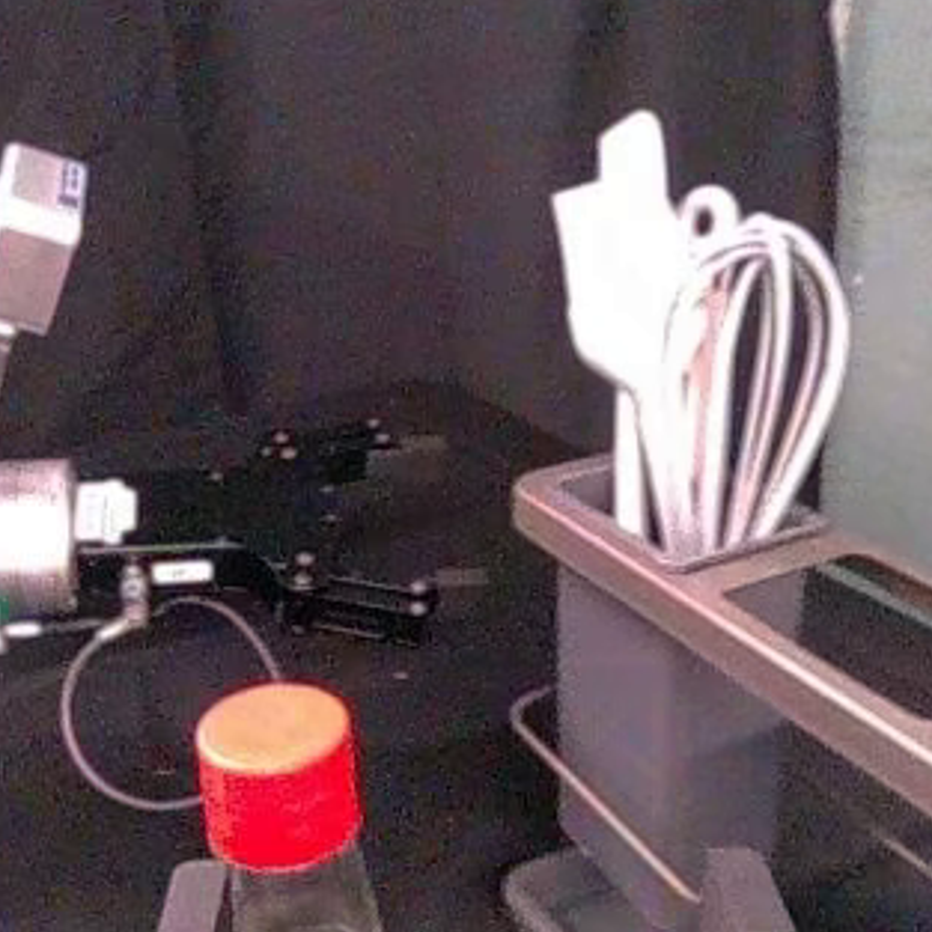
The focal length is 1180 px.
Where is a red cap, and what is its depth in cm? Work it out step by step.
Location: (275, 742)
Edge pixels: (269, 683), (286, 867)
Size in the image = √((286 - 269)² + (867 - 683)²) = 185 px
Real size ≈ 3.5 cm
Distance = focal length × real size / size in the image = 1180 × 3.5 / 185 = 22.3 cm
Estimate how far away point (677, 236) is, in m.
0.308
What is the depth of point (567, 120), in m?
0.890
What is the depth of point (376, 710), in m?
0.520
